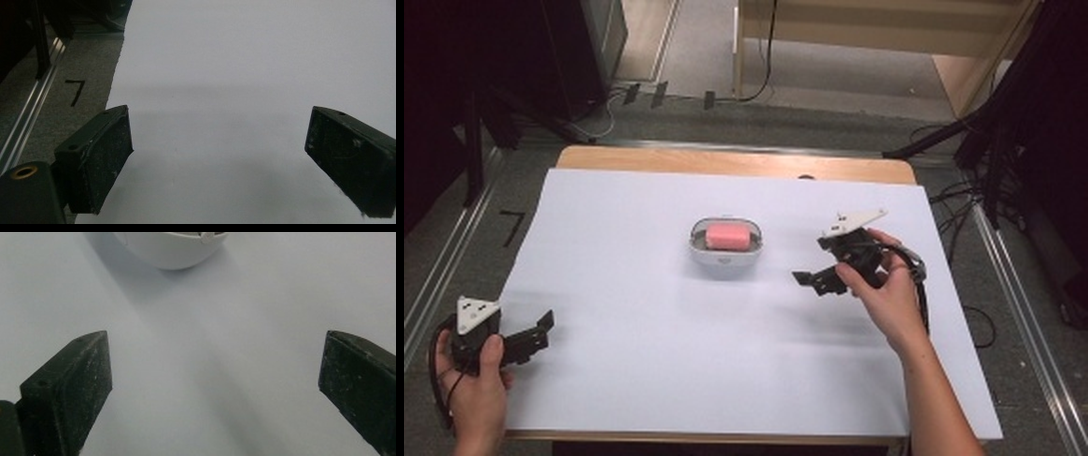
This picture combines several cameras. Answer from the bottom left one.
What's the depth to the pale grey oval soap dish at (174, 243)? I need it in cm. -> Approx. 15.8 centimeters.
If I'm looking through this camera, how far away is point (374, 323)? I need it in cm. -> Approx. 18.2 centimeters.
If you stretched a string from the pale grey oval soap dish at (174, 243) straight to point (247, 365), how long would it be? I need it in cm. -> Approx. 8.9 centimeters.
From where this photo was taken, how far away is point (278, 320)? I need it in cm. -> Approx. 18.5 centimeters.
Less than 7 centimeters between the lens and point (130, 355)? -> No.
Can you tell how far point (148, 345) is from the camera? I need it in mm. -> Approx. 179 millimeters.
